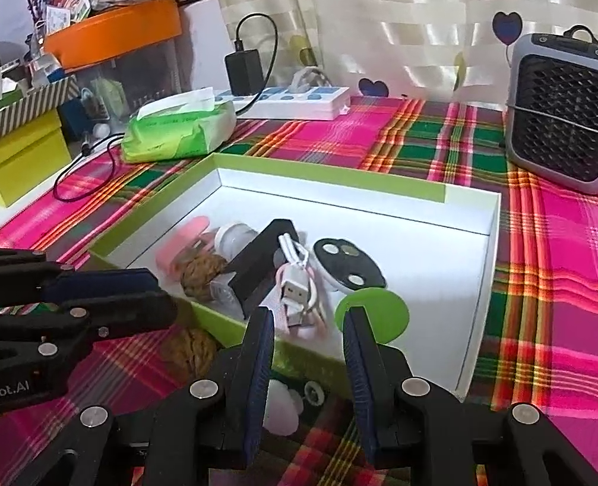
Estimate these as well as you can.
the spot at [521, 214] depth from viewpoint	10 inches
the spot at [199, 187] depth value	12 inches
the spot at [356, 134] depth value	16 inches
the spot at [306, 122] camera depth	18 inches
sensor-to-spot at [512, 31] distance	13 inches
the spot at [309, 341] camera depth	7 inches
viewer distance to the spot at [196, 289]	8 inches
